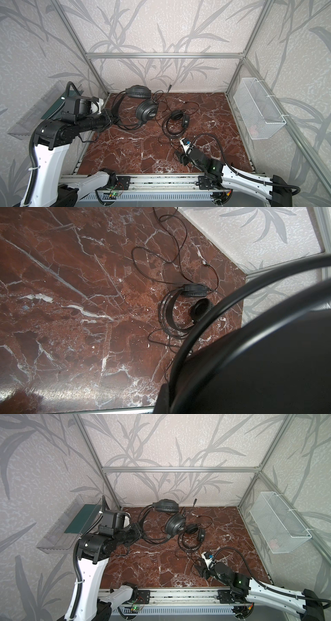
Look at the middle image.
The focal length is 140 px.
Query: How far away does point <268, 258> sit from the point where this was shot?
Result: 77.9 centimetres
Query: How far off is point <168, 334> from whoever took this picture?
Result: 54.0 centimetres
Query: From the camera, how far is point <33, 392>?
Result: 33.3 centimetres
Query: Length of the straight line joining point <255, 273> and point <268, 258>?
Result: 13.0 centimetres
Query: Identify the one closer to the camera: point <111, 375> or point <37, 255>.
Result: point <37, 255>
Query: Which object, point <255, 273> or point <144, 261>, has more distance to the camera?
Result: point <255, 273>
Query: how far between point <144, 261> and point <37, 255>
Result: 27.1 centimetres
